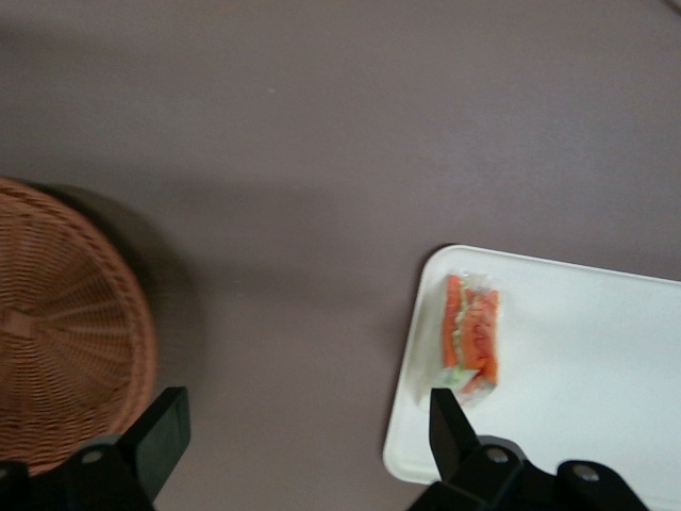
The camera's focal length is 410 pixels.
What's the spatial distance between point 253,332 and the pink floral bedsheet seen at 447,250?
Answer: I can't answer that: there isn't a pink floral bedsheet in the photo.
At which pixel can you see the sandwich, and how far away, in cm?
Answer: 470,339, 39.6 centimetres
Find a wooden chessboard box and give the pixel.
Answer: I can't find the wooden chessboard box in this picture.
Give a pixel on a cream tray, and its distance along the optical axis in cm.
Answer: 595,351, 41.9 centimetres
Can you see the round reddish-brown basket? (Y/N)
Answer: Y
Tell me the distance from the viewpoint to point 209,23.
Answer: The estimated depth of point 209,23 from the camera is 36.0 centimetres.
